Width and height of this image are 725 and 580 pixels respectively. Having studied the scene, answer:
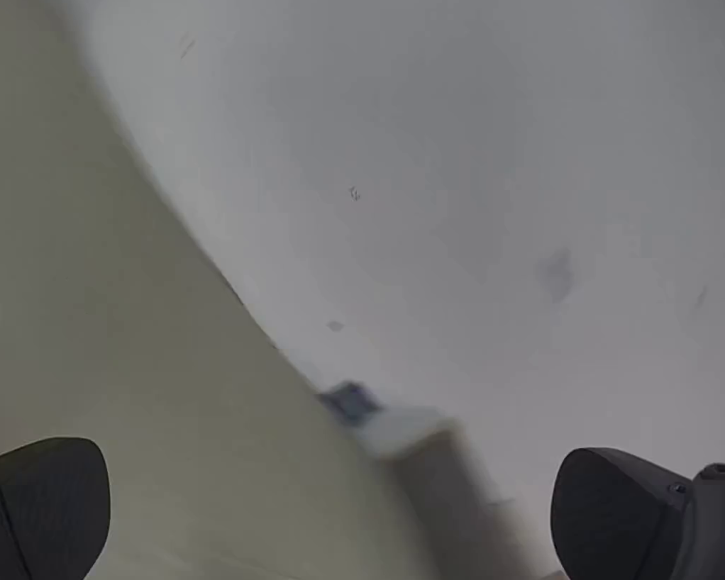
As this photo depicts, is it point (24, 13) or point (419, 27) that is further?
point (419, 27)

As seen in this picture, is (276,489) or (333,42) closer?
(276,489)

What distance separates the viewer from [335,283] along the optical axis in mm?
1281

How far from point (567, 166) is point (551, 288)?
46.3 cm

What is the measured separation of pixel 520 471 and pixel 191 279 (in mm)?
1774

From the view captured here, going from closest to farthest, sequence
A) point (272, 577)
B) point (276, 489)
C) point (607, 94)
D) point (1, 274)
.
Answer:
1. point (1, 274)
2. point (272, 577)
3. point (276, 489)
4. point (607, 94)

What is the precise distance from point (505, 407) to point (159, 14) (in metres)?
1.91

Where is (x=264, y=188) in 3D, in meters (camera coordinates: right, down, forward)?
(-0.285, -0.295, 1.127)

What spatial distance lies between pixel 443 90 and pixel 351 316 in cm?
78.1

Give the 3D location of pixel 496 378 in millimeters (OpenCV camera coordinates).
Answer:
(543, 363, 1553)

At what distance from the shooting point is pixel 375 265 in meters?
1.28

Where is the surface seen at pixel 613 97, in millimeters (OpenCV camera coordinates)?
(942, -686, 1191)

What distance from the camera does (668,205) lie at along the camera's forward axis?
1.40 meters

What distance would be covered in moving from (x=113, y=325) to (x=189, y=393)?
0.611 feet

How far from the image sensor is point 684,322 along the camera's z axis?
65.75 inches

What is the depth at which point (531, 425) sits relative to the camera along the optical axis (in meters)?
1.70

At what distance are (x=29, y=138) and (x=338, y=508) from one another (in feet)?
3.41

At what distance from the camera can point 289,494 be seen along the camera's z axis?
751 mm

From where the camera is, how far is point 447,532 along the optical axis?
1093 mm

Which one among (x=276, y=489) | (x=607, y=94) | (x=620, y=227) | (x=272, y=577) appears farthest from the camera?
(x=620, y=227)

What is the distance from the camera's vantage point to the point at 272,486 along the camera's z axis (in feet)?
2.37

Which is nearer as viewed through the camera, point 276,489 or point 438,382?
point 276,489

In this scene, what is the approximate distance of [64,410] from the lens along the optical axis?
0.39 m
